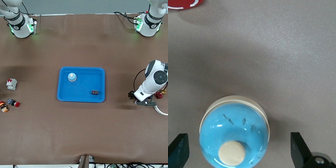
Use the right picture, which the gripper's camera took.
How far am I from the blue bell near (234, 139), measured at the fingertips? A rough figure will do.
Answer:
0.04 meters.
